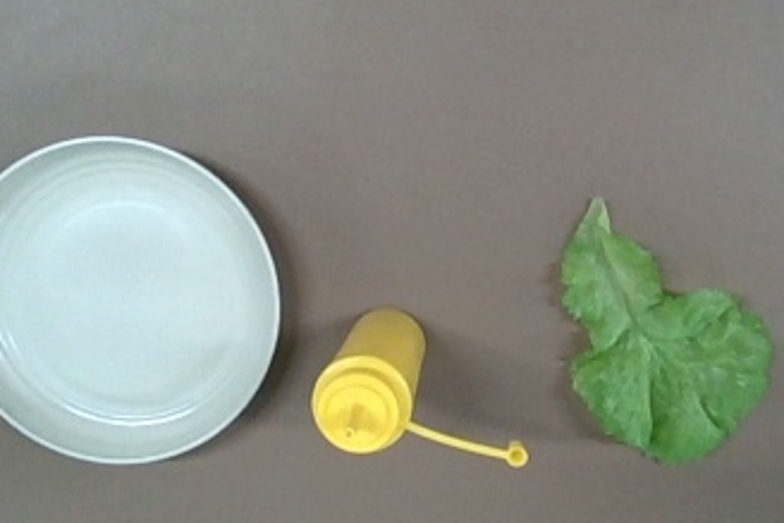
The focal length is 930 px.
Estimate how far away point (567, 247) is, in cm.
57.1
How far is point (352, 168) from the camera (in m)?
0.57
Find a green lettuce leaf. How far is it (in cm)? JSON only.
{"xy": [665, 357], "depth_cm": 56.2}
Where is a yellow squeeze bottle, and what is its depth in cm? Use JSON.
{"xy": [374, 380], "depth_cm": 42.7}
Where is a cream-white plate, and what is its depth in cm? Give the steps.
Location: (111, 297)
Edge pixels: (113, 137), (113, 464)
Apparent span = 464 - 137 = 327 px
Actual span ~ 20.0 cm
Depth = focal length * actual span / apparent span = 930 * 20.0 / 327 = 56.9 cm
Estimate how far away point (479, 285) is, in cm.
57.6
